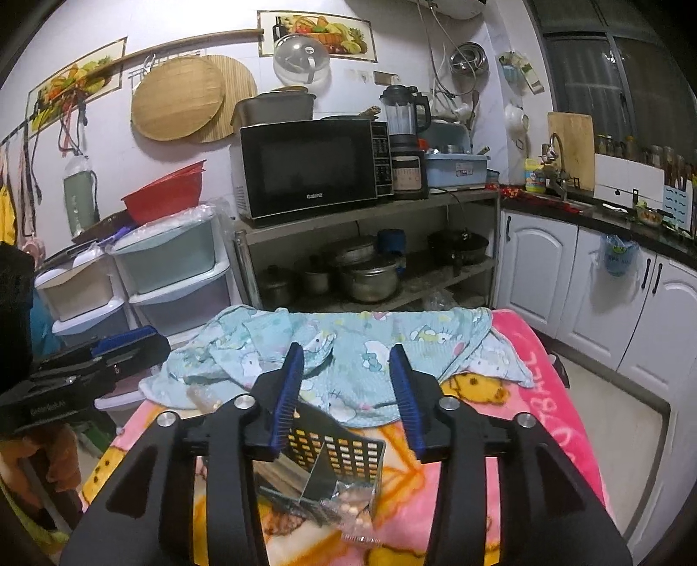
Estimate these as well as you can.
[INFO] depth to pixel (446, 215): 1453 millimeters
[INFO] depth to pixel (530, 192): 1084 millimeters
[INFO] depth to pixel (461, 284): 1375 millimeters
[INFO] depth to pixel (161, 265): 602 millimeters
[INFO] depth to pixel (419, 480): 260 millimeters
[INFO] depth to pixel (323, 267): 1030 millimeters
